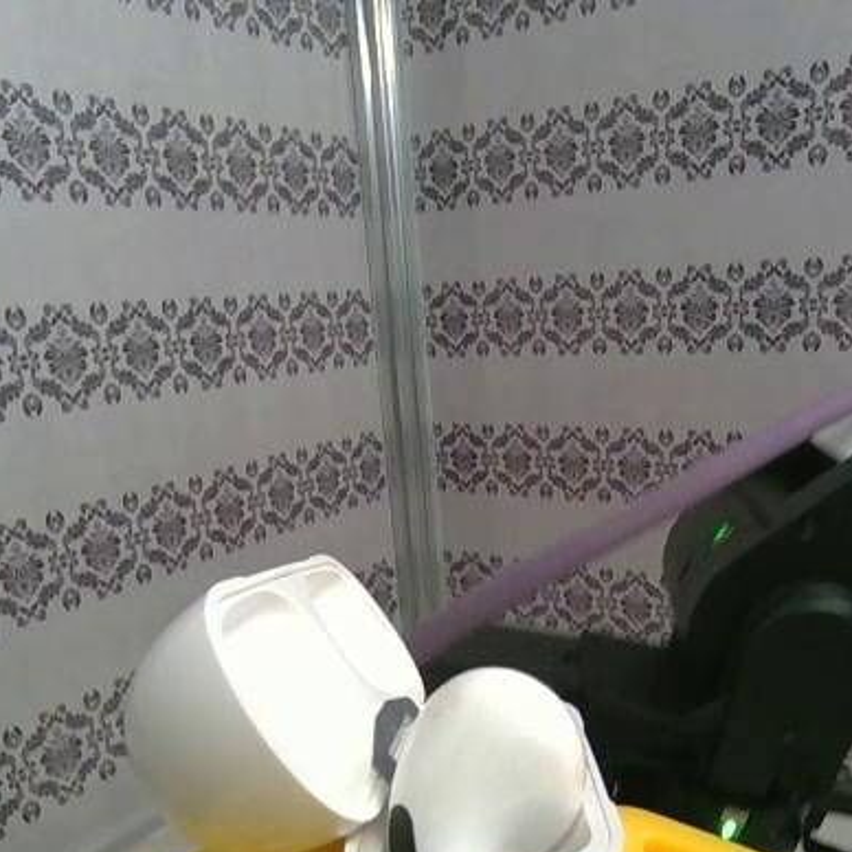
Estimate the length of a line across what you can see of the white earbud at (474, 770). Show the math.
Actual size ~ 1.5 cm
Opposite edges: (399, 764), (584, 781)
Size in pixels = sqrt((584 - 399)**2 + (781 - 764)**2) = 186 px
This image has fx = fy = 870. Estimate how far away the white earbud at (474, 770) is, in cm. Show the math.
Depth = focal length * actual size / size in pixels = 870 * 1.5 / 186 = 7.0 cm
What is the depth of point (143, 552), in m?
0.642
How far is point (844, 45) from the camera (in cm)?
59.5
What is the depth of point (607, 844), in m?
0.063
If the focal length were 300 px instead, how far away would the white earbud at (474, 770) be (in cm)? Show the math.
Depth = focal length * actual size / size in pixels = 300 * 1.5 / 186 = 2.4 cm
